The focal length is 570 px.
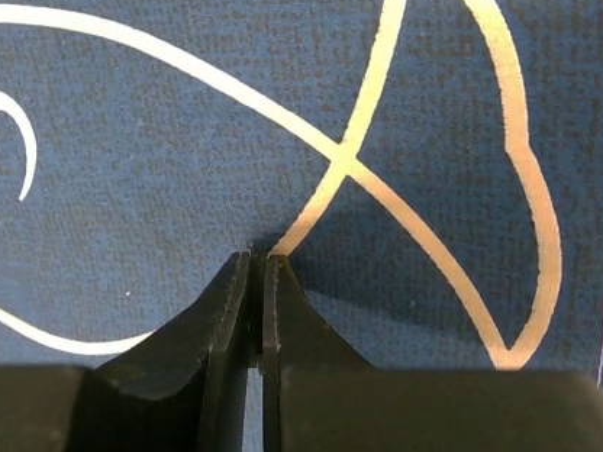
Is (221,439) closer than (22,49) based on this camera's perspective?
Yes

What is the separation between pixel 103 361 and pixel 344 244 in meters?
0.10

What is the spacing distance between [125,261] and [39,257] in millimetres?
33

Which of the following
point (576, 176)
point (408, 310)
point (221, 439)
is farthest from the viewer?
point (408, 310)

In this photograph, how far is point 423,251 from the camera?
0.421 ft

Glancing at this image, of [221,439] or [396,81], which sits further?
[396,81]

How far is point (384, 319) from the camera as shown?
0.14 metres

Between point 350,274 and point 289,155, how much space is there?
0.03 m

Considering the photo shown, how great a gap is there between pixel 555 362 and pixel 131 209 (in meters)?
0.11

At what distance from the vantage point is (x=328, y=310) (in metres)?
0.14

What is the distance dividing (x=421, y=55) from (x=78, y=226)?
107mm

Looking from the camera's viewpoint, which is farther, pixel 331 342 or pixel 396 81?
pixel 396 81

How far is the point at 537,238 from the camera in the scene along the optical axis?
0.387ft

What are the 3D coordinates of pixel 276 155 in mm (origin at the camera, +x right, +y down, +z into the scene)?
(-6, -16, 129)

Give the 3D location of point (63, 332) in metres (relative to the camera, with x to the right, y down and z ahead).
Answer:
(-0.079, 0.035, 0.187)

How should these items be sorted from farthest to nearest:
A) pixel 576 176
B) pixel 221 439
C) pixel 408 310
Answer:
pixel 408 310 → pixel 576 176 → pixel 221 439

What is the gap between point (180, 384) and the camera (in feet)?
0.22

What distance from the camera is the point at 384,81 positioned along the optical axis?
113mm

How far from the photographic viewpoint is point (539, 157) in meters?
0.11

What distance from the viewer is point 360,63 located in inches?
4.45

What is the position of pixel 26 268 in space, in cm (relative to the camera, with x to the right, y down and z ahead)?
(-8.7, 1.4, 17.8)

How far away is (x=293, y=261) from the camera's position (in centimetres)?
14.2
